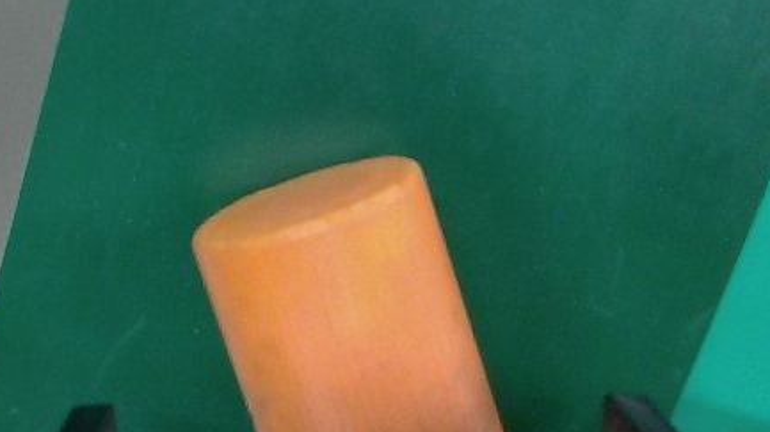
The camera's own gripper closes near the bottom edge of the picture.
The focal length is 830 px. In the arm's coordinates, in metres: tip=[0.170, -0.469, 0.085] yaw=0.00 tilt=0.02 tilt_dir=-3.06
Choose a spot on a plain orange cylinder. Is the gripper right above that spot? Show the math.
Plain orange cylinder: at (352, 356)
Going straight down, the gripper lands at: (354, 422)
Error right in the picture ≈ -0.001 m
Error up in the picture ≈ 0.018 m
Picture right, in the arm's axes = (cos(yaw), sin(yaw)) = (cos(0.00), sin(0.00)) = (1.000, 0.000)
Picture up, in the arm's axes = (-sin(yaw), cos(yaw)) = (0.000, 1.000)
Move = error right * picture right + error up * picture up = -0.001 * (1.000, 0.000) + 0.018 * (0.000, 1.000) = (-0.001, 0.018) m
New position = tip + move = (0.170, -0.469) + (-0.001, 0.018) = (0.169, -0.451) m
Length of the move = sqrt((-0.001)^2 + 0.018^2) = 0.018 m
Lined up (within 0.02 m)? 0.018 < 0.02, so yes
